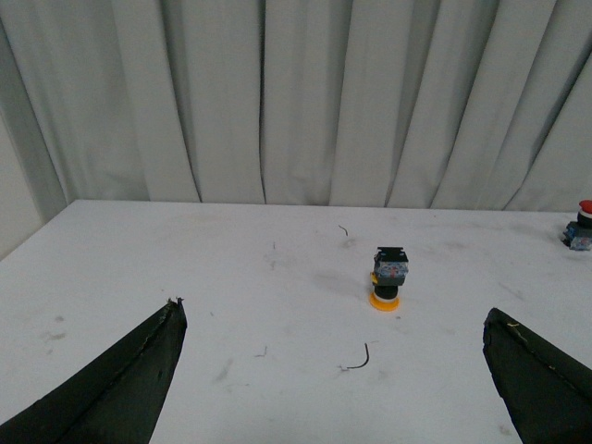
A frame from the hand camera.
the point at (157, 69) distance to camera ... 21.5 in
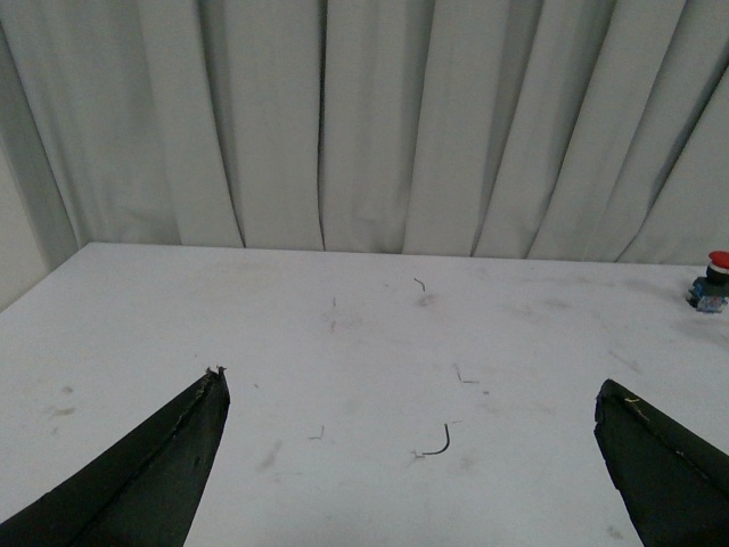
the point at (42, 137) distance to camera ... 23.2 in
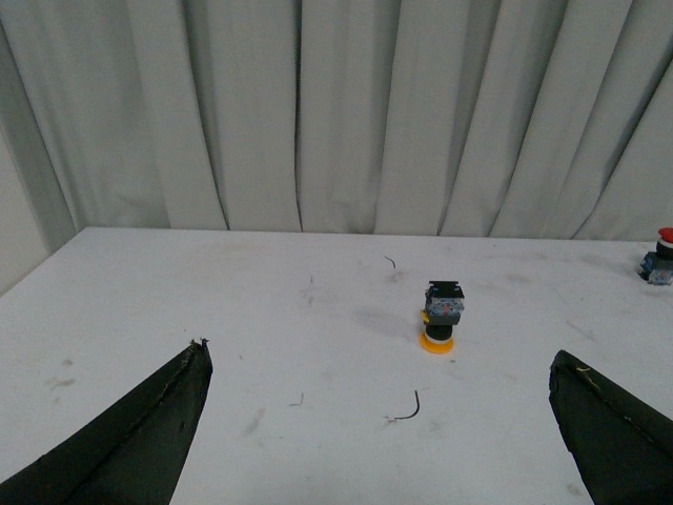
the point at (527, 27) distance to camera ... 20.4 in
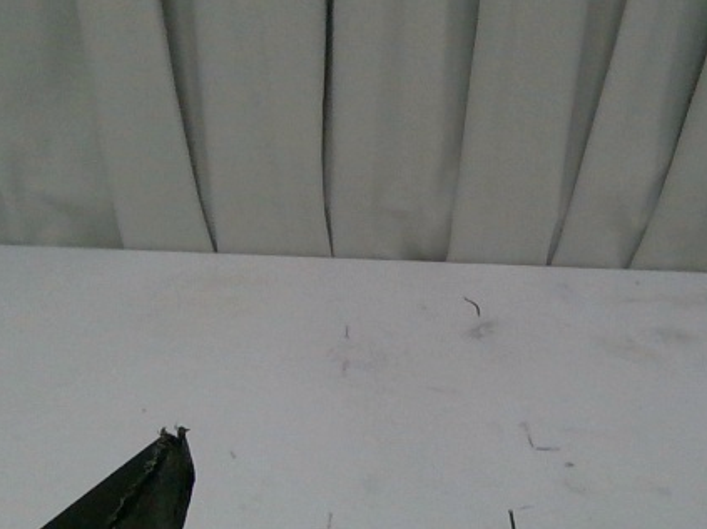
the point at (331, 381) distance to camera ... 20.7 in
